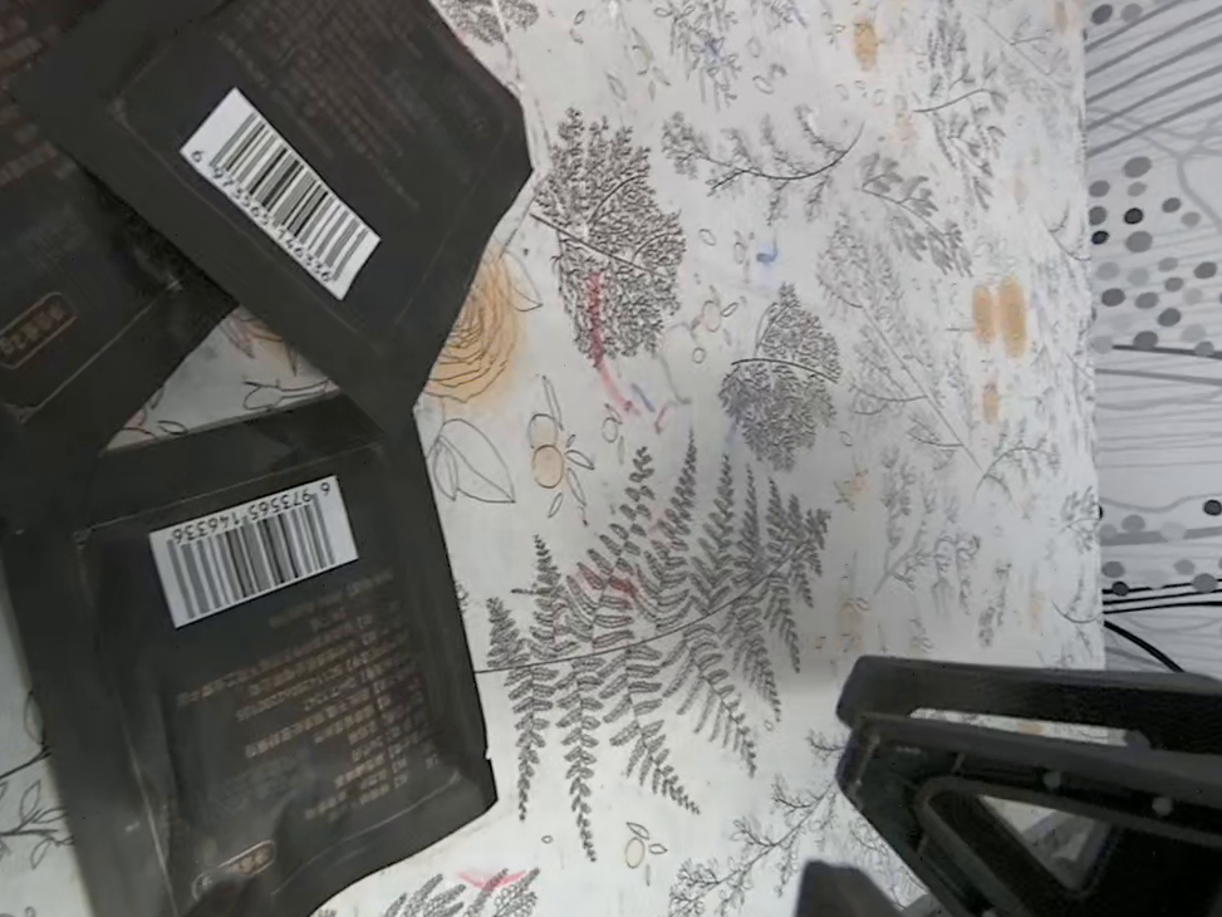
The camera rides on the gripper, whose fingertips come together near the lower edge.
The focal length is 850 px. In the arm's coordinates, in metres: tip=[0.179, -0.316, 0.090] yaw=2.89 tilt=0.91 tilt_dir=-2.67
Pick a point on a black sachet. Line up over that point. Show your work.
Black sachet: at (279, 689)
Going straight down, the gripper lands at: (226, 763)
Offset right in the picture ≈ 0.010 m
Offset up in the picture ≈ 0.011 m
Picture right, in the arm's axes = (cos(yaw), sin(yaw)) = (cos(2.89), sin(2.89)) = (-0.969, 0.249)
Picture up, in the arm's axes = (-sin(yaw), cos(yaw)) = (-0.249, -0.969)
Move = offset right · picture right + offset up · picture up = 0.010 · (-0.969, 0.249) + 0.011 · (-0.249, -0.969) = (-0.012, -0.008) m
New position = tip + move = (0.179, -0.316) + (-0.012, -0.008) = (0.167, -0.324) m
Length of the move = √((-0.012)² + (-0.008)²) = 0.014 m
Already lined up (within 0.02 m)? 0.014 < 0.02, so yes
